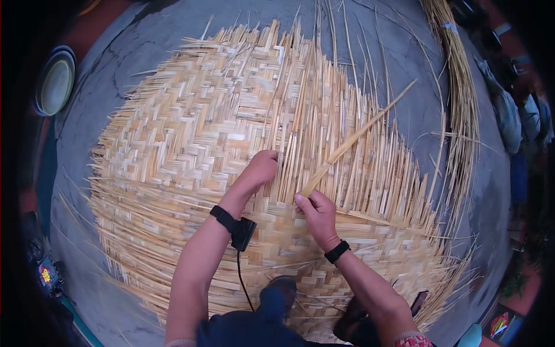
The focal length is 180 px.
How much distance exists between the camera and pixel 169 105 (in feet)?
1.410

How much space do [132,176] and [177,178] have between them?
0.203 meters

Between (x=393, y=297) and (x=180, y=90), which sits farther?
(x=180, y=90)

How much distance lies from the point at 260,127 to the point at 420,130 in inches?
23.26

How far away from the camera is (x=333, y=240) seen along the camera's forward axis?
1.158 feet

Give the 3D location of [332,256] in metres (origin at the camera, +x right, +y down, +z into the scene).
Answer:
(0.091, 0.153, 0.341)

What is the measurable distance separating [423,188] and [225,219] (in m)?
0.618

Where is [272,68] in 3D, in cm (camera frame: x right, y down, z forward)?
(-5.2, -35.0, 46.1)

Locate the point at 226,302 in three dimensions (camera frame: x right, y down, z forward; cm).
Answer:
(-20.5, 38.9, 45.9)

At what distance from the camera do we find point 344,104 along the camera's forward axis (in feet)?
1.552

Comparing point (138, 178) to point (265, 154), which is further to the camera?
point (138, 178)

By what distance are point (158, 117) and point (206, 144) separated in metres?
0.215

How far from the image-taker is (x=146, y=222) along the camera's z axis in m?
0.430

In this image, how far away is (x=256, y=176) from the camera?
0.337 m

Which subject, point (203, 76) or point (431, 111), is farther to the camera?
point (431, 111)

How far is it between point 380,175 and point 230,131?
1.486ft

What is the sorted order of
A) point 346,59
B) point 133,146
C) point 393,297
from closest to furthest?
point 393,297 → point 133,146 → point 346,59

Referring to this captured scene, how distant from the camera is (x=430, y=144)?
53.8cm

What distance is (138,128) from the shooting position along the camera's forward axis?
421mm

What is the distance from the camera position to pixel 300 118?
1.457ft

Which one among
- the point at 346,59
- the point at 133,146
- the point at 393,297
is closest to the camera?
the point at 393,297

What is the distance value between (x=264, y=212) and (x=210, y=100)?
360 millimetres

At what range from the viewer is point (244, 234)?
338mm
